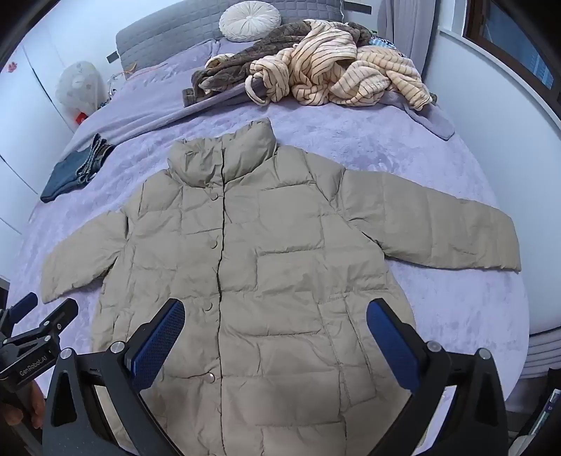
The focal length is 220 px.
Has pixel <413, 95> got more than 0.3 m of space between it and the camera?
Yes

